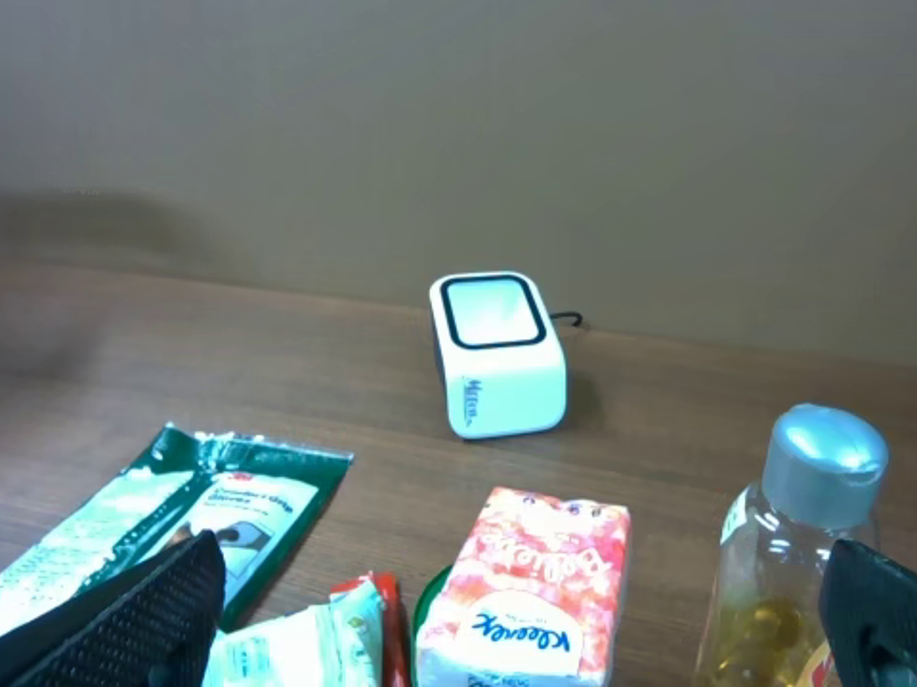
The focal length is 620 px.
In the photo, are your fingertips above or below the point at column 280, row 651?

Above.

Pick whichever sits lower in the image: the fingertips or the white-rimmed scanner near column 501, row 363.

The fingertips.

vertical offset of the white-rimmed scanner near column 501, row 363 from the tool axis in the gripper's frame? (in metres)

Down 0.127 metres.

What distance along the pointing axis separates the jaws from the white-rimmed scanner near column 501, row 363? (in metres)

Approximately 0.325 metres.

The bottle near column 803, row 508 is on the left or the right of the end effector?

Right.

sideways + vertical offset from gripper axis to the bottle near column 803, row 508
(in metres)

Right 0.080 metres, then down 0.046 metres.

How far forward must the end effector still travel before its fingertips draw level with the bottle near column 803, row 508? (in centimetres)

Approximately 7.0 centimetres.

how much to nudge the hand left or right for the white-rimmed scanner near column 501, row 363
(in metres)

Left 0.018 metres.

